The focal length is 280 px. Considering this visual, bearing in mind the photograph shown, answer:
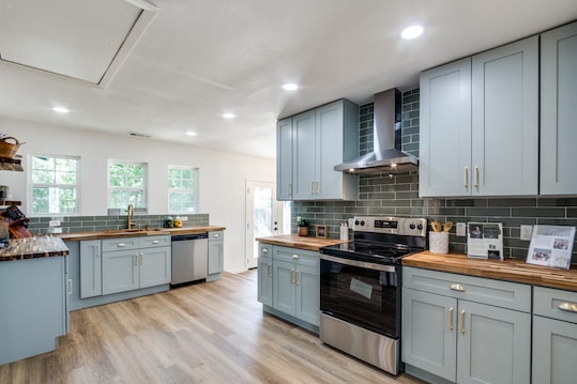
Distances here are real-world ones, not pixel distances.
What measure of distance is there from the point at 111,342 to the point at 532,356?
3361mm

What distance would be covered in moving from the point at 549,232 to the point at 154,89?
11.1 ft

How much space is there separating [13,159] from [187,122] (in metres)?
1.79

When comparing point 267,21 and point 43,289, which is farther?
point 43,289

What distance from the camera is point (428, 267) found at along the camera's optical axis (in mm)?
2010

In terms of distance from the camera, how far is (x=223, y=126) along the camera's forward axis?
156 inches

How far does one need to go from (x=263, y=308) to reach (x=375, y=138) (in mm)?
2389

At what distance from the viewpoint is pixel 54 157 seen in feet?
13.2

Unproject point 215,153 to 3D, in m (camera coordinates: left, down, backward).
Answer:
(1.48, -0.78, -5.70)

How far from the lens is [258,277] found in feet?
11.2

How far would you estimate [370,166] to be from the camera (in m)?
2.52

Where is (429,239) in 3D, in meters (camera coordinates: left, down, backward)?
(-1.22, 0.41, -2.39)

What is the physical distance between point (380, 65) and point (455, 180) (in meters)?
1.07

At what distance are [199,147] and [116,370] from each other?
394 cm

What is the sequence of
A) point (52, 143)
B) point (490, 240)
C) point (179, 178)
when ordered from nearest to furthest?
1. point (490, 240)
2. point (52, 143)
3. point (179, 178)

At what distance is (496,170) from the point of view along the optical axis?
1965 millimetres

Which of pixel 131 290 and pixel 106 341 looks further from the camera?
pixel 131 290

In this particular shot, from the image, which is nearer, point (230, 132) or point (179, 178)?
point (230, 132)

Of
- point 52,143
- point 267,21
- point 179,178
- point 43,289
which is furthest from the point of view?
point 179,178

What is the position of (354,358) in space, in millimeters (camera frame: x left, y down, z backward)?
(-580, 1459, -2396)

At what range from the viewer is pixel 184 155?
206 inches

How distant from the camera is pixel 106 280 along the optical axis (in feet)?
12.3

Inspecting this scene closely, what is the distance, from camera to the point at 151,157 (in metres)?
4.82
